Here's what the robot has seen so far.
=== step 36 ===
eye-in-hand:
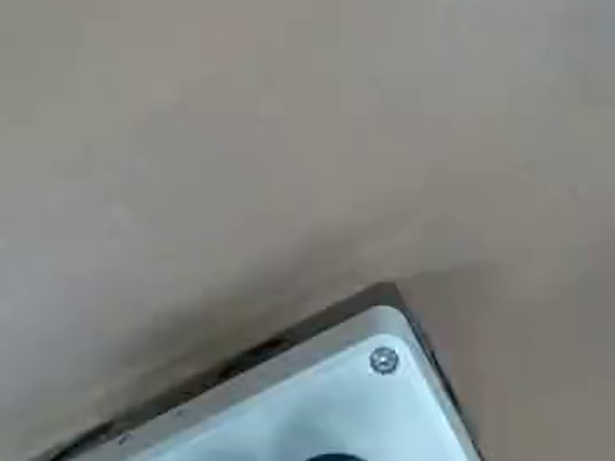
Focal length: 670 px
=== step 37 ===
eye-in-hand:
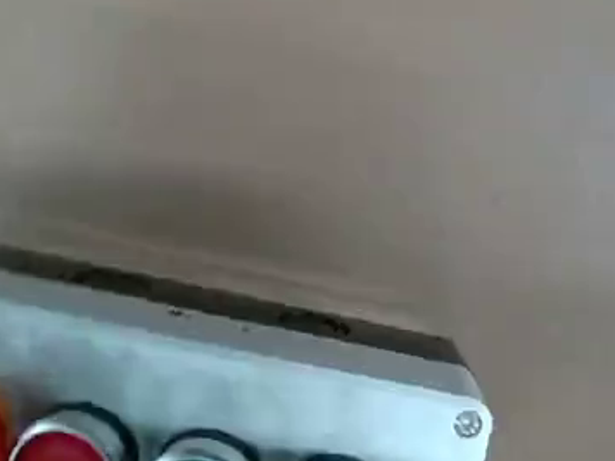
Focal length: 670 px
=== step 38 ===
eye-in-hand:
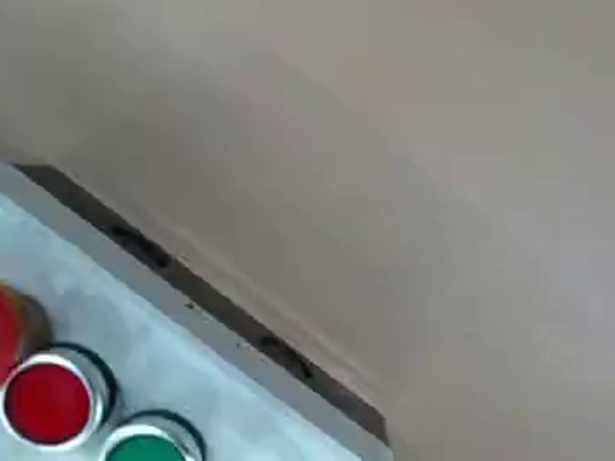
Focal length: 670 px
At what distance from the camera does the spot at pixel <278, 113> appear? 26.3 centimetres
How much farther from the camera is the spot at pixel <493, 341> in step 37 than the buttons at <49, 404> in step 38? 3.9 centimetres
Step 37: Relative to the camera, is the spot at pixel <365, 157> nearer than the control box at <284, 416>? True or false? False
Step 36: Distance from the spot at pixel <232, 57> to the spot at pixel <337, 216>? 6.3 centimetres
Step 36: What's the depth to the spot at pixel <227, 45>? 22.7 centimetres
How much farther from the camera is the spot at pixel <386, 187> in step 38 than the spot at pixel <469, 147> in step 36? 4.2 centimetres
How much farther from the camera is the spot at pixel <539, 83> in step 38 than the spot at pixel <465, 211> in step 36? 3.5 centimetres
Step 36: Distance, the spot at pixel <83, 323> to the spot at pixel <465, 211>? 14.0 centimetres
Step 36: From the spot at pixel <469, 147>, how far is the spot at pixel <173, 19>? 10.6 centimetres
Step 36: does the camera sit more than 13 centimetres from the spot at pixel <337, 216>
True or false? True
